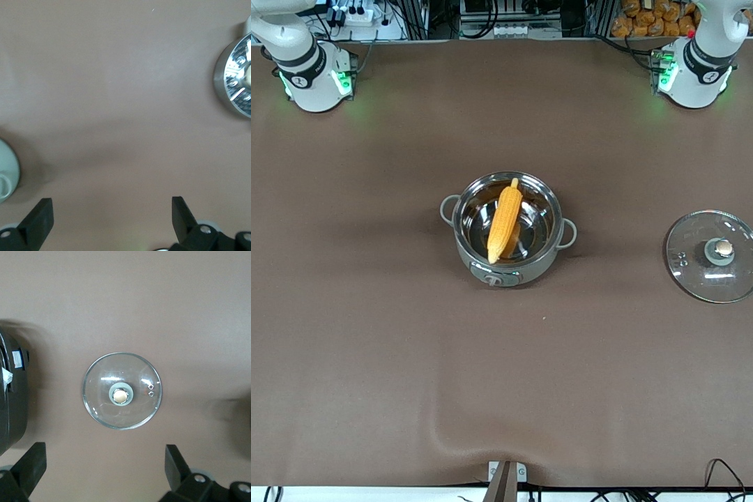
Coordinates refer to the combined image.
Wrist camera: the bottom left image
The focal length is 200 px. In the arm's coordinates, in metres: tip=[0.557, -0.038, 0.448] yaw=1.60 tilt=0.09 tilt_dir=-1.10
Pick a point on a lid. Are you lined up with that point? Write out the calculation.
Lid: pixel (122, 390)
Where the gripper would land: (127, 380)
Error right in the image ≈ -0.014 m
Error up in the image ≈ -0.022 m
Image right, in the arm's axes = (cos(yaw), sin(yaw)) = (cos(1.60), sin(1.60)) = (-0.029, 1.000)
Image up, in the arm's axes = (-sin(yaw), cos(yaw)) = (-1.000, -0.029)
Move = error right × image right + error up × image up = -0.014 × (-0.029, 1.000) + (-0.022) × (-1.000, -0.029) = (0.022, -0.013) m
Target = tip + move = (0.557, -0.038) + (0.022, -0.013) = (0.579, -0.051) m
Distance to move = √(0.022² + (-0.013)²) = 0.026 m
Lined up (within 0.02 m)? 0.026 ≥ 0.02, so no
